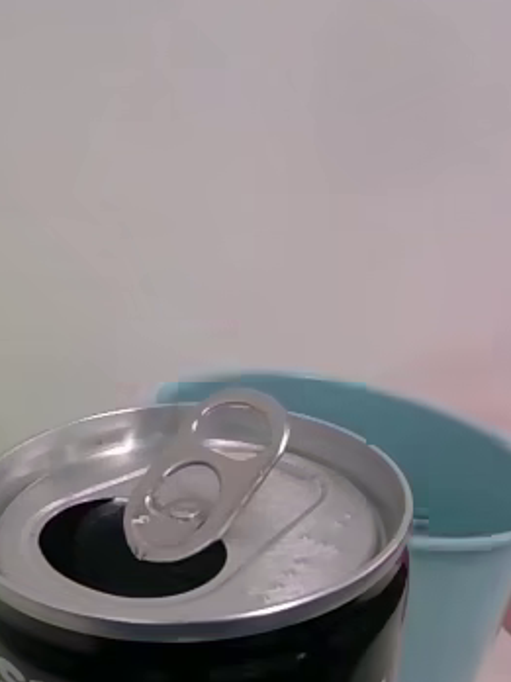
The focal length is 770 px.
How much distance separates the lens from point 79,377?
47.0 cm

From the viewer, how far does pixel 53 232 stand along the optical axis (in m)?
0.44

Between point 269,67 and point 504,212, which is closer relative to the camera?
point 269,67

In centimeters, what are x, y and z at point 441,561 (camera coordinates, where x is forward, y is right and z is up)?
(25.0, 6.1, -7.2)

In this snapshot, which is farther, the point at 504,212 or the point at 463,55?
the point at 504,212

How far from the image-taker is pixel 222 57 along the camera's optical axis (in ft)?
1.52

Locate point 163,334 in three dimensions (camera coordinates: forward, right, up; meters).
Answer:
(0.494, -0.059, 0.004)

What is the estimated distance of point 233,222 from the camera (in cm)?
50.0

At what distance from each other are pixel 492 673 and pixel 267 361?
0.28 metres

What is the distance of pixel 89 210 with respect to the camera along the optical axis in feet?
1.46

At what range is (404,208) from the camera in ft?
1.89

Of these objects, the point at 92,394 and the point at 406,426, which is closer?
the point at 406,426

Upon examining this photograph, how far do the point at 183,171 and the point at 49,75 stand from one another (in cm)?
9.3

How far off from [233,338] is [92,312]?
103mm

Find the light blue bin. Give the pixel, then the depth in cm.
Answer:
[496,543], 25.5 cm

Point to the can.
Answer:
(188,661)

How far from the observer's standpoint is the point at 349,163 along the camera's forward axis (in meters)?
0.54

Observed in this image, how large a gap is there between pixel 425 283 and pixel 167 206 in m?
0.23

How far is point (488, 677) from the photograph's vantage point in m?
0.55
